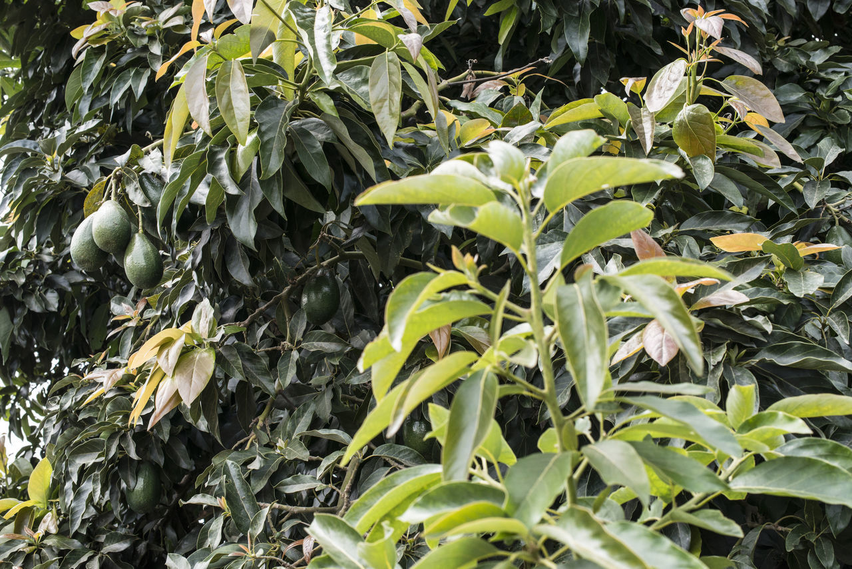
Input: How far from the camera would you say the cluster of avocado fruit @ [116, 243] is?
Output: 6.2 feet
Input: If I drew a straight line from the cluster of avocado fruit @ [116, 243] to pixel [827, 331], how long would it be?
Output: 4.1 feet
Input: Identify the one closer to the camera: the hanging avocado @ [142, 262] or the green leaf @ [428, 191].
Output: the green leaf
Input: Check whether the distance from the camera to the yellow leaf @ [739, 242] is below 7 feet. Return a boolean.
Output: true
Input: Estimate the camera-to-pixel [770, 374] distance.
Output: 5.3 feet
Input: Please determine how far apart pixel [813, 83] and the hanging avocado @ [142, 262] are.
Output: 5.5 feet
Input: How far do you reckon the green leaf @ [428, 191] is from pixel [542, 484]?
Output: 1.0 feet
